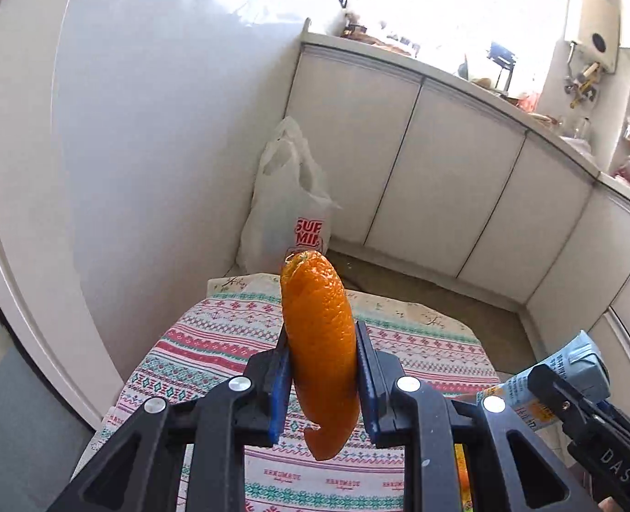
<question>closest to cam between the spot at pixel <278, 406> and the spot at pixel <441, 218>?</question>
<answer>Comparing the spot at pixel <278, 406> and the spot at pixel <441, 218>, the smaller distance from the camera belongs to the spot at pixel <278, 406>.</answer>
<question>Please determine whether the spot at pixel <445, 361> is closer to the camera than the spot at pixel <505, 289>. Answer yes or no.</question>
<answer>yes</answer>
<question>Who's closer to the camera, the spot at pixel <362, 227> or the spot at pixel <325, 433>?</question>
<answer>Weighing the spot at pixel <362, 227> against the spot at pixel <325, 433> for camera distance, the nearer is the spot at pixel <325, 433>.</answer>
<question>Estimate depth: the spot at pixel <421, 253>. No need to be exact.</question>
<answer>The camera's distance to the spot at pixel <421, 253> comes out to 103 cm.</answer>
